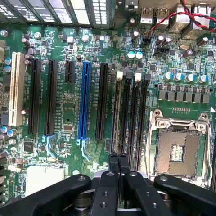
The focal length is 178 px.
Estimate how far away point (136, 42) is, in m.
0.211
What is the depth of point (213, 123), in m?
0.211
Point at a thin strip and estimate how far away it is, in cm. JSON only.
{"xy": [117, 106], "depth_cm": 21.2}
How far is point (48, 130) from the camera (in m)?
0.210
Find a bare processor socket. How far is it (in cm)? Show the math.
Pixel: (179, 150)
Edges: (156, 147), (210, 147)
Size in pixels = 210 − 156 = 54 px
Actual size ≈ 6.3 cm
Depth = focal length × actual size / size in pixels = 178 × 6.3 / 54 = 20.8 cm
